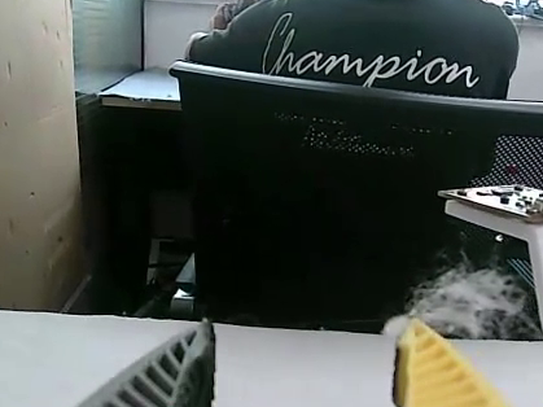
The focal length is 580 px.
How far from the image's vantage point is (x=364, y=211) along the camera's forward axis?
572 mm

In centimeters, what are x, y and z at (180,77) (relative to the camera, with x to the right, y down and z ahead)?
(-7.7, -10.8, 49.8)

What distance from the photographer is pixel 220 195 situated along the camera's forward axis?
59.7 centimetres

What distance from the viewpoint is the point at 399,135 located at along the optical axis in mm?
502

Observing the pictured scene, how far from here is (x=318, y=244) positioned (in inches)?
23.82

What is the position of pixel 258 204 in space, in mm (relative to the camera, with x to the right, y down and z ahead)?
(-13, 1, 589)

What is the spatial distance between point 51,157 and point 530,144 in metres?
0.956

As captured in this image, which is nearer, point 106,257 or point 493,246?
point 493,246

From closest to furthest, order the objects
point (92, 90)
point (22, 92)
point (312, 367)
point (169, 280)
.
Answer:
point (312, 367) < point (22, 92) < point (92, 90) < point (169, 280)

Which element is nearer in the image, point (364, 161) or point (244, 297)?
point (364, 161)

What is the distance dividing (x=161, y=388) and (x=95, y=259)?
1.457 meters

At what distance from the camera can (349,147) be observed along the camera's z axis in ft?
1.706

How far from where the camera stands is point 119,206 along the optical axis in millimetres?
1681

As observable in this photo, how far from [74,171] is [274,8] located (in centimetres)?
71.3

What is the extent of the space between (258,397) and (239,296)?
291 millimetres

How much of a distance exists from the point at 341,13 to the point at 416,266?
13.84 inches

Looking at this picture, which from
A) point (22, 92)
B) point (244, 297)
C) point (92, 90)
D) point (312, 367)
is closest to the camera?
point (312, 367)

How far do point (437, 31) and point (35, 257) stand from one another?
0.829 metres

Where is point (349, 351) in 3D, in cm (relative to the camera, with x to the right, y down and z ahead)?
(5.8, 11.1, 43.5)

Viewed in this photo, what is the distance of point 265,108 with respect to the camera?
502mm

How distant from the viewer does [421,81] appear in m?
0.762

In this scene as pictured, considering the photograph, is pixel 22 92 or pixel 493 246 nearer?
pixel 493 246

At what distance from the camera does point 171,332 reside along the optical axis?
0.442 m
